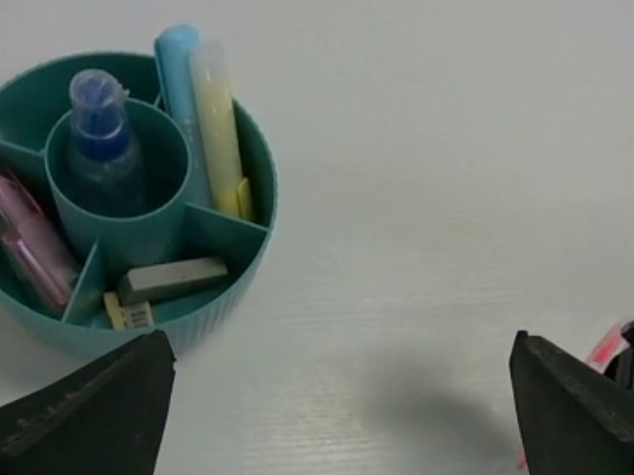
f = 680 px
Point column 147, row 340 sits 144 mm from the camera.
Point column 309, row 53 sits 496 mm from the camera.
The image puts point column 518, row 230 at a depth of 472 mm.
Of point column 47, row 453 and point column 371, row 465, the one with the larger depth is point column 371, row 465.
